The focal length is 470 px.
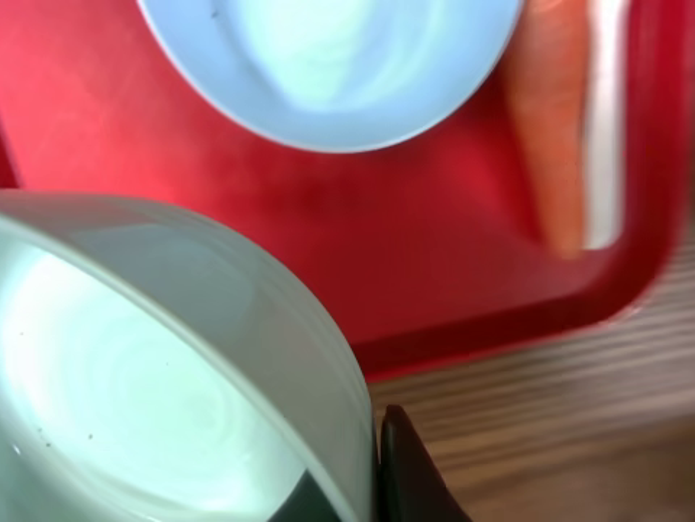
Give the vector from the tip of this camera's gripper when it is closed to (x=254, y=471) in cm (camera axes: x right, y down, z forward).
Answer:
(-2.8, 1.7, 2.0)

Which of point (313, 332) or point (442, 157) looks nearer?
point (313, 332)

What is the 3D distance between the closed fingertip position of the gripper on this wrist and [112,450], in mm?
70

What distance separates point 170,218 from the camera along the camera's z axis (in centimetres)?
9.0

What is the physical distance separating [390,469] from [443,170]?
161mm

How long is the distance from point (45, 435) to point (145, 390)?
28 millimetres

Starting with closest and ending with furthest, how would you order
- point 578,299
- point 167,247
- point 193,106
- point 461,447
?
point 167,247, point 193,106, point 578,299, point 461,447

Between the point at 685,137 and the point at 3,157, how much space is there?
284 millimetres

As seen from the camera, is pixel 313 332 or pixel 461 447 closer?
pixel 313 332

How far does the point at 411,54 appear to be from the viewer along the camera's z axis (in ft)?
0.611

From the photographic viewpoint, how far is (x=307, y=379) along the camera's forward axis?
74 millimetres

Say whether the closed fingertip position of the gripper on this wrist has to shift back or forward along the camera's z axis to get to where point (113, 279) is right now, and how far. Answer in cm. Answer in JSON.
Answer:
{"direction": "back", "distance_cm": 3.5}

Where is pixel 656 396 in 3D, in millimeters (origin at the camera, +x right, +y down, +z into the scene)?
(185, 81, 267)

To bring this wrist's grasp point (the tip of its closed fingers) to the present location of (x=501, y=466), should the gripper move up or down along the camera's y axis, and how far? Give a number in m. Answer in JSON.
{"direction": "down", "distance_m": 0.084}

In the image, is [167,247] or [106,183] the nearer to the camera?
[167,247]

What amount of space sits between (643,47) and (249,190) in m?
0.187

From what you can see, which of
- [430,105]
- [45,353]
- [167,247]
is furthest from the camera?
[430,105]

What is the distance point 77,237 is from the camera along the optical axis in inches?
2.56

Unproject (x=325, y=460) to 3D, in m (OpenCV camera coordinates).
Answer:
(-0.003, 0.026, 0.062)

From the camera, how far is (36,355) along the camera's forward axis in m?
0.116

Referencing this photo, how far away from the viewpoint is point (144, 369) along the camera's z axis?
11.5 centimetres

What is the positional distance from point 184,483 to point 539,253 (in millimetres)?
182

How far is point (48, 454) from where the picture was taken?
0.389ft

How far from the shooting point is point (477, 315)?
232mm

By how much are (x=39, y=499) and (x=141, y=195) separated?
0.115 m

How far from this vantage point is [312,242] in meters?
0.210

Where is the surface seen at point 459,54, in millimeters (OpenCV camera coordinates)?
(40, -74, 166)
